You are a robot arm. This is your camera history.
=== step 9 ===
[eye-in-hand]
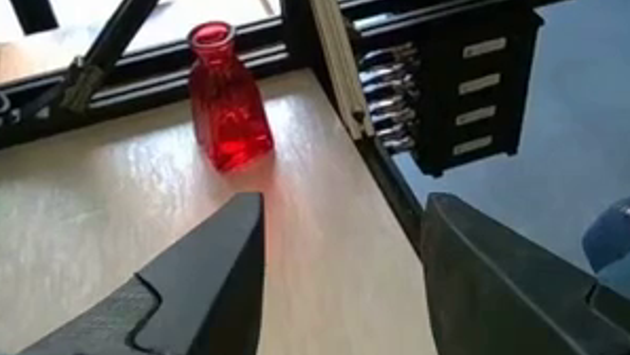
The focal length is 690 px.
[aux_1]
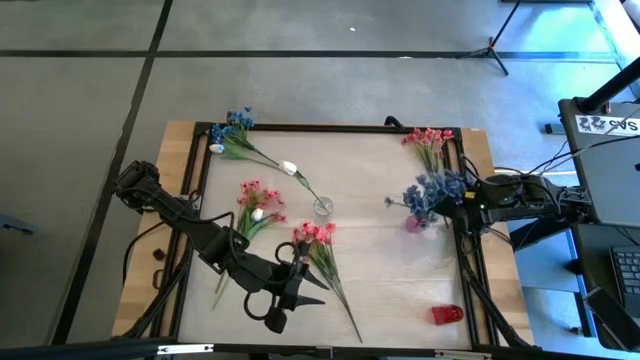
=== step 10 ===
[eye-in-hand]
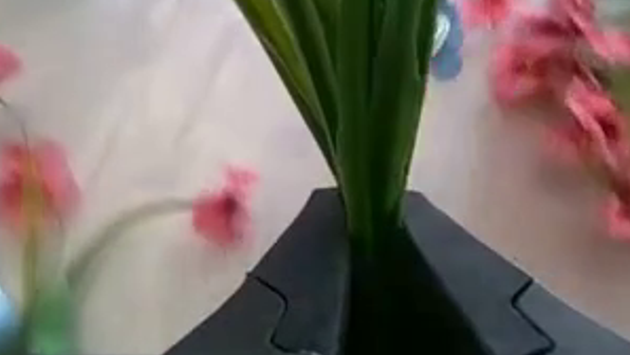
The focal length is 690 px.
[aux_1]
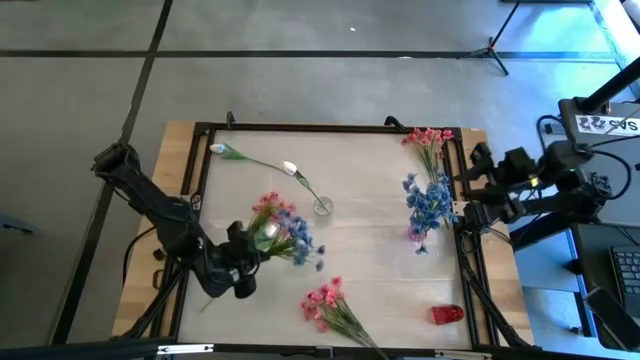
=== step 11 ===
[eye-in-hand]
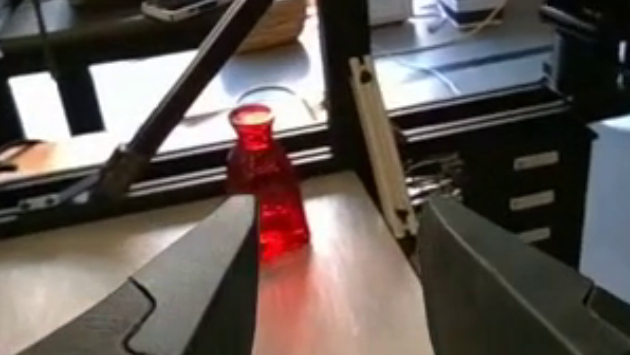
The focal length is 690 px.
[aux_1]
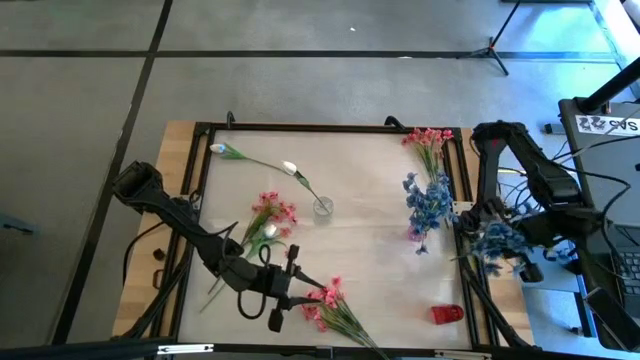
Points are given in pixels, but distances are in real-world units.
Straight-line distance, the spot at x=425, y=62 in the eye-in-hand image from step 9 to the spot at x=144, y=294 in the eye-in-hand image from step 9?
0.639 m

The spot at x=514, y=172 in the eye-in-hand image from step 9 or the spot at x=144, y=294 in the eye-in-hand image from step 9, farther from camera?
The spot at x=514, y=172 in the eye-in-hand image from step 9

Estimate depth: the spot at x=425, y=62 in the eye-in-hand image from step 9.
0.684 m

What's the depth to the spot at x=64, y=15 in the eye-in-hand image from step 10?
0.310 m

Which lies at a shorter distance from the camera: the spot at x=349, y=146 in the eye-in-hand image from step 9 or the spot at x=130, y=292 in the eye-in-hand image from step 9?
The spot at x=130, y=292 in the eye-in-hand image from step 9

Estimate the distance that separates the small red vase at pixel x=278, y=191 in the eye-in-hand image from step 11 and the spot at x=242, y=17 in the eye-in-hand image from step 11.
0.146 m

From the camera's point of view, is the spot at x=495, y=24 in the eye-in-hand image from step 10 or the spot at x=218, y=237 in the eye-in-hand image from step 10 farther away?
The spot at x=495, y=24 in the eye-in-hand image from step 10

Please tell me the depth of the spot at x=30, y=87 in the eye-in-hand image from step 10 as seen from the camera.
0.294 m

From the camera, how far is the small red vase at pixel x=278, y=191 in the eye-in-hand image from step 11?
0.529 m

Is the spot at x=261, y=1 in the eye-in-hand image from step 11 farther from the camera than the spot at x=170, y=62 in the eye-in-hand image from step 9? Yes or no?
No

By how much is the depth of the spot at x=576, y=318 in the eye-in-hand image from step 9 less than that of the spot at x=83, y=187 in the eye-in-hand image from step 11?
0.536 m

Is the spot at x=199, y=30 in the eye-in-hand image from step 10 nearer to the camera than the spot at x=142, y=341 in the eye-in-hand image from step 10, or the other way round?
The spot at x=142, y=341 in the eye-in-hand image from step 10

